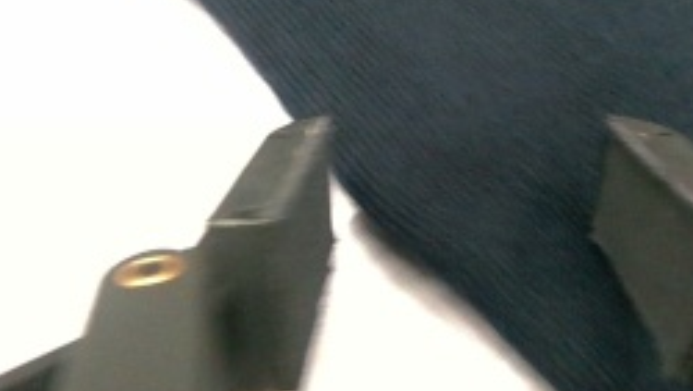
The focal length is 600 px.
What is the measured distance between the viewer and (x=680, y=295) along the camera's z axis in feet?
0.269

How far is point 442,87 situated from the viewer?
0.486 ft

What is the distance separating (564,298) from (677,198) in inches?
1.84

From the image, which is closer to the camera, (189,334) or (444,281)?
(189,334)

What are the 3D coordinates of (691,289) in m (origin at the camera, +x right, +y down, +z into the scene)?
(0.049, 0.013, 0.079)

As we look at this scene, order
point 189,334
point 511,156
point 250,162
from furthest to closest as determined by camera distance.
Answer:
1. point 511,156
2. point 250,162
3. point 189,334

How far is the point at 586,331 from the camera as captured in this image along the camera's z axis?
0.120m

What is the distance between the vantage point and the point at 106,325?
0.071m

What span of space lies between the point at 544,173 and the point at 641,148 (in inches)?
1.67

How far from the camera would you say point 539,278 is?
4.98 inches

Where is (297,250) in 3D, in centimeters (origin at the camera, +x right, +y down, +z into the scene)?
(-0.7, 0.8, 9.0)

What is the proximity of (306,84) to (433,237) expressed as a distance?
0.050 metres

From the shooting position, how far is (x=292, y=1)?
0.164 meters

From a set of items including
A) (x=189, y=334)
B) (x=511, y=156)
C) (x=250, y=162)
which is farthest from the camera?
(x=511, y=156)

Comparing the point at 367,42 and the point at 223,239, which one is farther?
the point at 367,42

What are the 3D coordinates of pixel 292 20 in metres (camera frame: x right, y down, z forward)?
(-0.013, -0.045, 0.160)

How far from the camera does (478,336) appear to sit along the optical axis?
0.125 m

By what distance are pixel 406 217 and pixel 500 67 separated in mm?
50

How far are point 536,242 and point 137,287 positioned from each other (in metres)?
0.086

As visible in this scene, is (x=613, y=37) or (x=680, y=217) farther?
(x=613, y=37)

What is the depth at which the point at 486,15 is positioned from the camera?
0.525 feet

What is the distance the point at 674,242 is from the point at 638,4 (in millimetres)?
106

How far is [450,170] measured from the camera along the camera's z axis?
13.8cm
